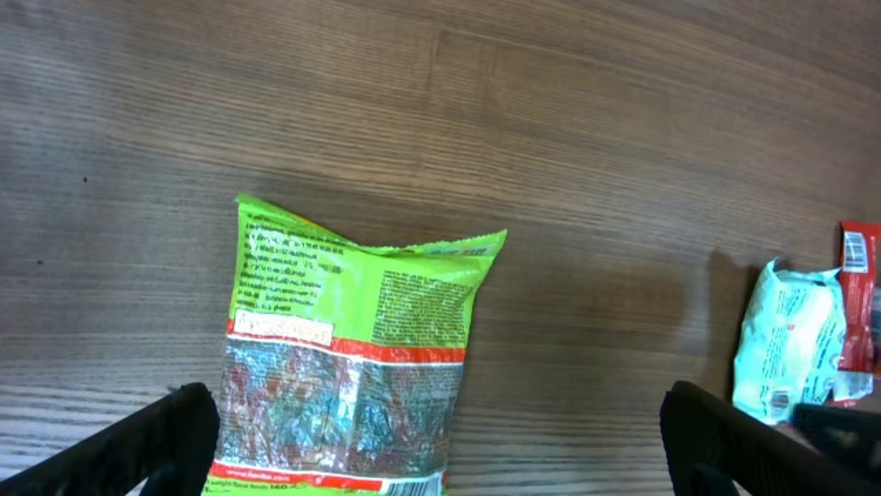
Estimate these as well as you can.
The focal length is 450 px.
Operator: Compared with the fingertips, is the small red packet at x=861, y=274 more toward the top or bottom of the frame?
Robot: top
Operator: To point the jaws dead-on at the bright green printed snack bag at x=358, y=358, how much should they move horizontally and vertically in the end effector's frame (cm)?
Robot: left: 4.3 centimetres and down: 8.1 centimetres
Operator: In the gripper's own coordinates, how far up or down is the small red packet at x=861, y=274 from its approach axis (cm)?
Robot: down: 10.6 centimetres
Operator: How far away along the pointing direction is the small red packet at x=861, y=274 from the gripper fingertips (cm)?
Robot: 24.7 centimetres
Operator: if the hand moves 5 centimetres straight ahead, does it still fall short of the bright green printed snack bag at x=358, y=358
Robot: yep
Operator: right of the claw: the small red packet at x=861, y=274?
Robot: yep
